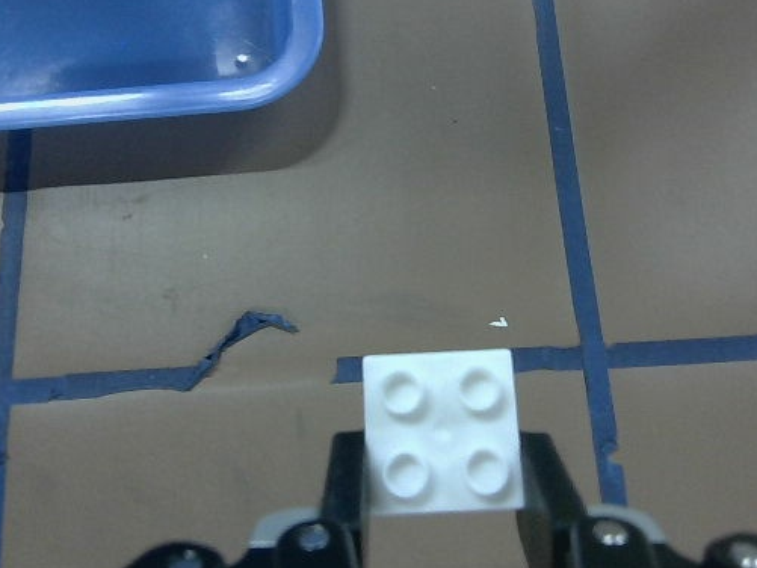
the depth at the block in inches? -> 5.7 inches
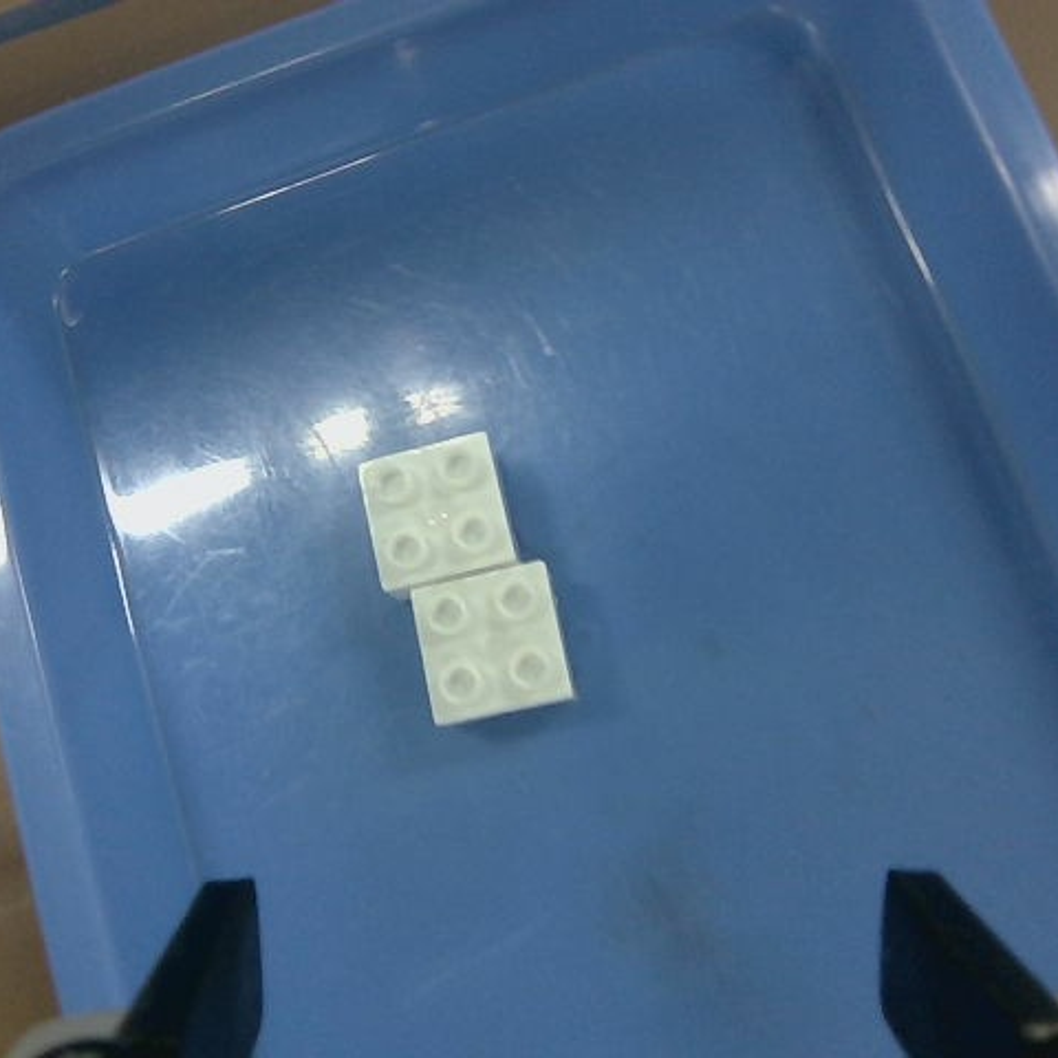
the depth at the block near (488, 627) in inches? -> 8.9 inches
